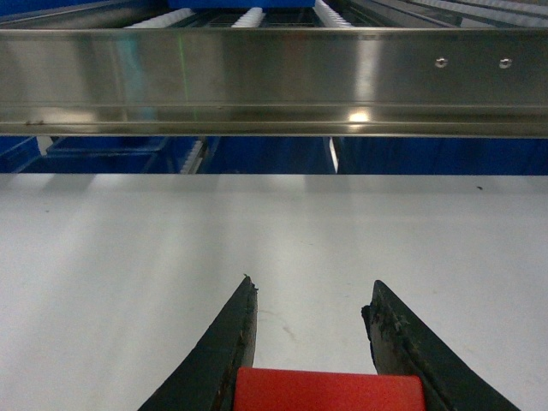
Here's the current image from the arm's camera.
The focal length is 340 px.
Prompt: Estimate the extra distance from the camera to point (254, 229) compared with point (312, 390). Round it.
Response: 32 cm

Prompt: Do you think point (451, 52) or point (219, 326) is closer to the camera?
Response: Point (219, 326)

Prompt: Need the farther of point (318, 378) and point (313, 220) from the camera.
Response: Point (313, 220)

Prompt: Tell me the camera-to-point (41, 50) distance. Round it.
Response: 30 cm

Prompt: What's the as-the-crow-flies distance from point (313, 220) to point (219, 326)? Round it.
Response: 32 cm

